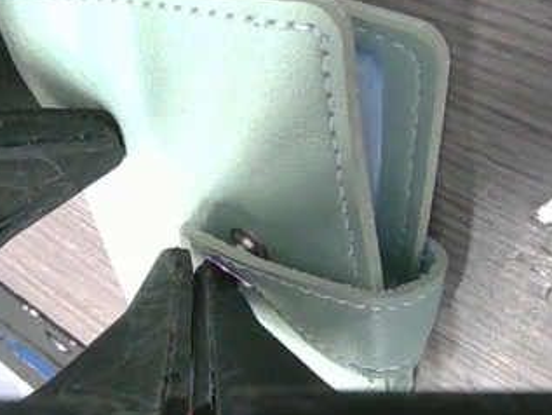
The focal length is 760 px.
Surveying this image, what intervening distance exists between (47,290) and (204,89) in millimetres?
190

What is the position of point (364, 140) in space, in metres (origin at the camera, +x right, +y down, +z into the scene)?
(0.013, -0.010, 0.114)

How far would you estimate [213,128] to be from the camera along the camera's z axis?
12.3cm

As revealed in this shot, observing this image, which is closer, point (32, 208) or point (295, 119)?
point (295, 119)

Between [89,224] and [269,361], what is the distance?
0.141m

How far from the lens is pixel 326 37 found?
9.5cm

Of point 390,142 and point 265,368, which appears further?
point 390,142

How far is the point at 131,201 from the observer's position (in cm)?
15.7

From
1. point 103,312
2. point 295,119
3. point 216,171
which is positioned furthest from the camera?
point 103,312

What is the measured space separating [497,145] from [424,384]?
0.070 m

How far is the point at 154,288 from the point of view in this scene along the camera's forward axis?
11.4 cm

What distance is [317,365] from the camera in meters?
0.142

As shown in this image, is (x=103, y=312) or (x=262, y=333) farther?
(x=103, y=312)

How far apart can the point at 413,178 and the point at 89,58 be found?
2.22 inches

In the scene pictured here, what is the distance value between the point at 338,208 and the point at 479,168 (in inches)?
0.84

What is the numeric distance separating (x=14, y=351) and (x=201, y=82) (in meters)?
0.309

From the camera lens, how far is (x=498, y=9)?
8.9 cm

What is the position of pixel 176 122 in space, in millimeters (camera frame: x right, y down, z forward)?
(-17, -15, 128)

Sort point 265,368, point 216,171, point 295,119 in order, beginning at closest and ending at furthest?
1. point 265,368
2. point 295,119
3. point 216,171

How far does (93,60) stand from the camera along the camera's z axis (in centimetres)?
12.3

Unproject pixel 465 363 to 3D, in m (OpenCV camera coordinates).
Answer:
(0.035, 0.029, 0.144)

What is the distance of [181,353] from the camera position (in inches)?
3.56

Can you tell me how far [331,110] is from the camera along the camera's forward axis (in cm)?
10.3
